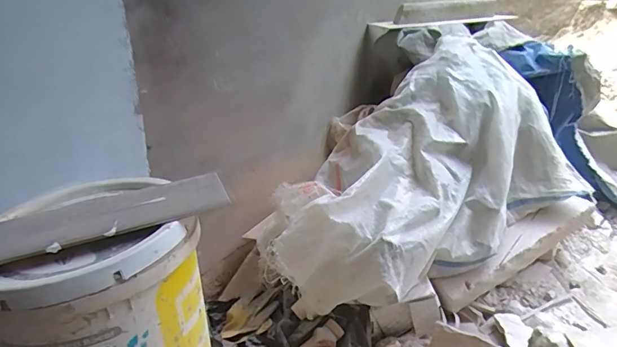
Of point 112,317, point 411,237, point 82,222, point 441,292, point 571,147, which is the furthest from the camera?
point 571,147

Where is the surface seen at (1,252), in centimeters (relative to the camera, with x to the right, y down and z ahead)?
(-38.2, 9.8, 54.6)

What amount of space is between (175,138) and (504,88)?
0.674 meters

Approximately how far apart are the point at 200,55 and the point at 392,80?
1.970ft

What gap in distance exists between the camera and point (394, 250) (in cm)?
75.8

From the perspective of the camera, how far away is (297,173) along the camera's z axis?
1.196m

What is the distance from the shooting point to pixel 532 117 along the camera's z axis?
0.922m

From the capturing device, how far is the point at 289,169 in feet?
3.855

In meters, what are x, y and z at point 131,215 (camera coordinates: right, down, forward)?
(-0.247, 0.058, 0.609)

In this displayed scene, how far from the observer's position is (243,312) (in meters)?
0.958

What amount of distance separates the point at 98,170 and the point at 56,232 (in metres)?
0.321

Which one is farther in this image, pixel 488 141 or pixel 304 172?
pixel 304 172

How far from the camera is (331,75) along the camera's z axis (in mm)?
1189

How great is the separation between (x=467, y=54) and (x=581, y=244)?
20.80 inches

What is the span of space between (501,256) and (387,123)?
366 millimetres

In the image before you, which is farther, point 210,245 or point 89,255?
point 210,245

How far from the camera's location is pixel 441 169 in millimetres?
851

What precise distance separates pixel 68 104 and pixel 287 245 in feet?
1.323

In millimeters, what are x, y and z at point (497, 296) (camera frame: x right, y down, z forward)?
(402, 263, 934)

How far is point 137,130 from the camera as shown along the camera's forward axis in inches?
33.46

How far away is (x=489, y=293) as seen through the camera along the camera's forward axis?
3.075 feet

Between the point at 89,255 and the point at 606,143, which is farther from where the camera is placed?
the point at 606,143

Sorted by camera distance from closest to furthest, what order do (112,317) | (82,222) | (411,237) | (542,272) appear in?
(112,317), (82,222), (411,237), (542,272)
